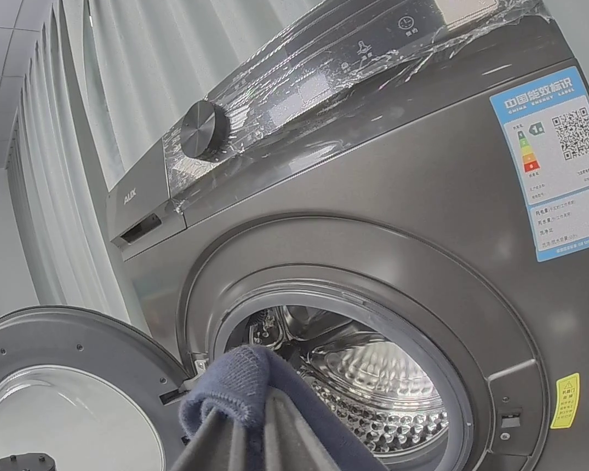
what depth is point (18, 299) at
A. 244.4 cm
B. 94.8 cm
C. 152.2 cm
A
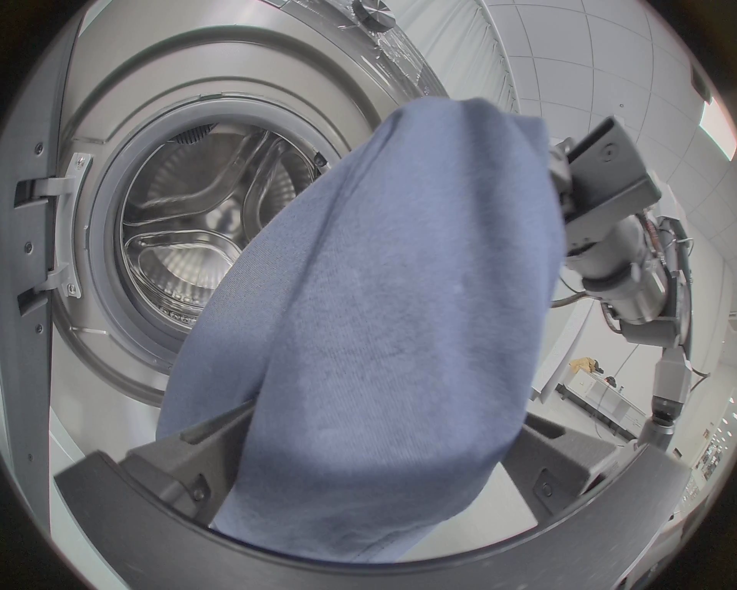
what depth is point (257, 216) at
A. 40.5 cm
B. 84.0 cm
A
